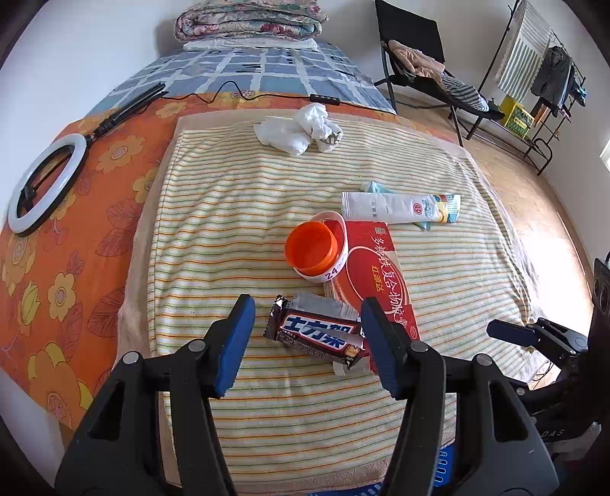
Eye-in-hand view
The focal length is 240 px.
Camera-to-white tube package at <400, 207> range? Use mm.
263 millimetres.
Checking: how far is the striped towel at <236, 237> from the brown candy bar wrapper at <318, 335>? Use mm.
124 millimetres.
Give me the direct distance from the red flattened box at <381, 283> to the white tube package at <400, 207>. Use mm.
105 millimetres.
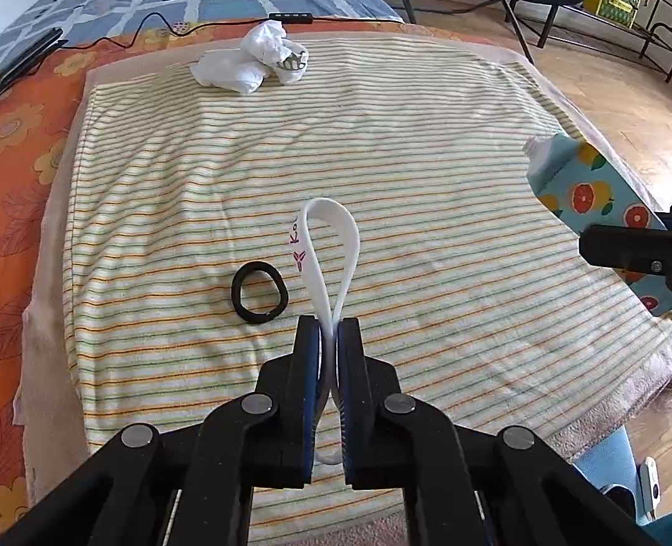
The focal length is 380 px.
Camera-to-crumpled white plastic bag at <253, 59> range? Use mm.
330 millimetres.
Checking: how far is the crumpled white plastic bag at <253, 59> from the wrapper at <583, 196>? Use mm.
323 millimetres.
Give me the direct distance from the striped towel at <449, 187> to the spot at pixel <145, 52>. Use mm.
434 millimetres.
